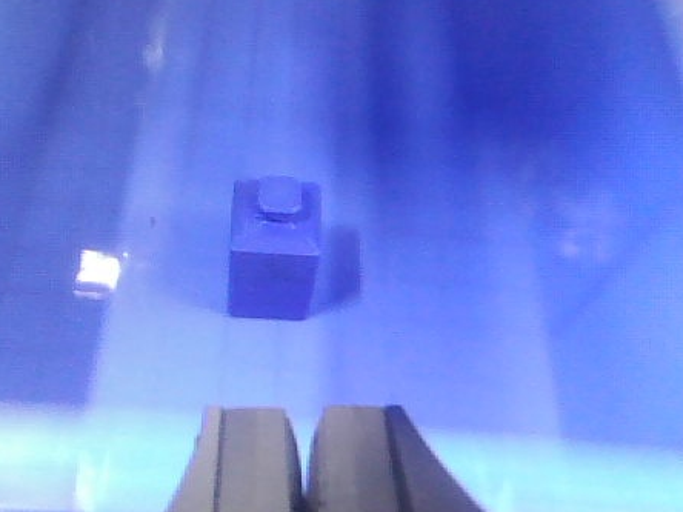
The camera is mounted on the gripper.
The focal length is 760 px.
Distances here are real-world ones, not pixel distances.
| distance from the point at x=531, y=91 to the point at x=165, y=126 | 23.7 cm |
| viewer distance to the point at x=519, y=129 | 51.1 cm |
| d(the point at x=489, y=239, the point at x=463, y=299) | 4.9 cm |
| distance camera to the point at x=489, y=239 | 46.9 cm |
| distance from camera to the point at x=354, y=71 | 53.9 cm |
| camera-to-point at x=463, y=299 distance | 44.2 cm |
| d(the point at x=605, y=172, the point at x=354, y=71) | 20.9 cm |
